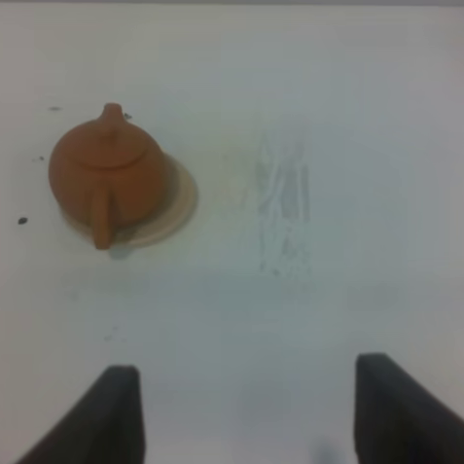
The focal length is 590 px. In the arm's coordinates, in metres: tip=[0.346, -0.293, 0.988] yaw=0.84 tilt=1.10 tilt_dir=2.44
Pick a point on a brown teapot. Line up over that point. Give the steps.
Brown teapot: pixel (109, 170)
Where the gripper would land: below the image
Error right in the image: about -0.081 m
Error up in the image: about 0.249 m
Image right, in the arm's axes = (cos(yaw), sin(yaw)) = (cos(0.84), sin(0.84)) = (0.667, 0.745)
Image up, in the arm's axes = (-sin(yaw), cos(yaw)) = (-0.745, 0.667)
Move = error right * image right + error up * image up = -0.081 * (0.667, 0.745) + 0.249 * (-0.745, 0.667) = (-0.240, 0.106) m
Target = tip + move = (0.346, -0.293) + (-0.240, 0.106) = (0.106, -0.187) m
Length of the move = sqrt((-0.240)^2 + 0.106^2) = 0.262 m
Lined up before the move (within 0.02 m)? 0.262 >= 0.02, so no
